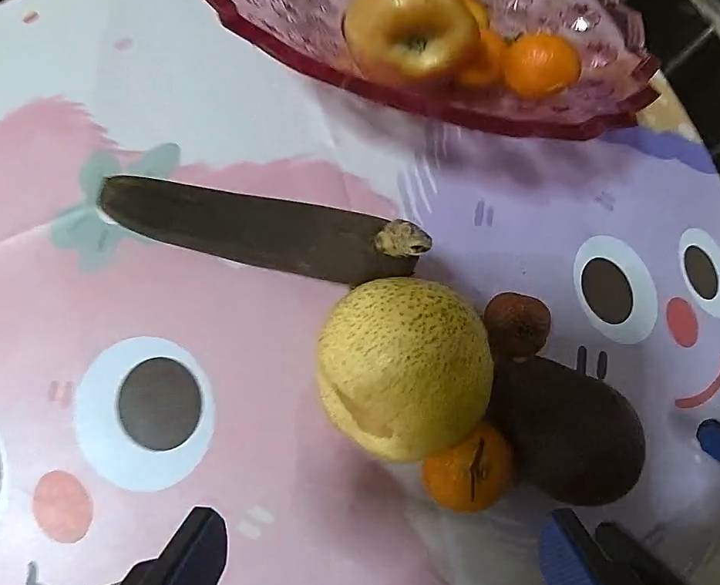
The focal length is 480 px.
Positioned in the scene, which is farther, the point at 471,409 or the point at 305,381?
the point at 305,381

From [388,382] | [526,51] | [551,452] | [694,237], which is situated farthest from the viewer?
[694,237]

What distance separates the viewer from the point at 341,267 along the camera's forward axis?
0.183 metres

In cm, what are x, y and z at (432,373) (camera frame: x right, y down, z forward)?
(2.2, 2.5, 14.5)

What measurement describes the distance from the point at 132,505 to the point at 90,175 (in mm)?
171

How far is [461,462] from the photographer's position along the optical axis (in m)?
0.175

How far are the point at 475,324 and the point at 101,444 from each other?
0.168 metres

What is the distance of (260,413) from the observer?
20.1 centimetres

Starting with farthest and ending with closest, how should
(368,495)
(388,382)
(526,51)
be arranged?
(526,51) > (368,495) > (388,382)

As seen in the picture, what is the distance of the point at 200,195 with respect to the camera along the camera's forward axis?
0.194 m

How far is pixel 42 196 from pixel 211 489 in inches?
7.18

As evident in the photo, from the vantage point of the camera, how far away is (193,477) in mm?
188

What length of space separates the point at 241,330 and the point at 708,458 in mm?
294

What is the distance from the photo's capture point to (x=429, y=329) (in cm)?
14.7

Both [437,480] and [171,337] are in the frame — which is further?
[171,337]

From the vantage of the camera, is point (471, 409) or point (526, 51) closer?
point (471, 409)

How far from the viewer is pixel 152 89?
24.7 centimetres

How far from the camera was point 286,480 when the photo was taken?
194 millimetres

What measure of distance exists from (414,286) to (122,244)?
148mm

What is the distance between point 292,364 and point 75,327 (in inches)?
4.28

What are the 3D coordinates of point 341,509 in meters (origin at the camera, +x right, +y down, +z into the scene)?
(-0.009, 0.095, 0.194)

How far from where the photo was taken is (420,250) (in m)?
0.147

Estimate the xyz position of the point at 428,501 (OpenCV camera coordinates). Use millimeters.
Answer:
(32, 95, 201)
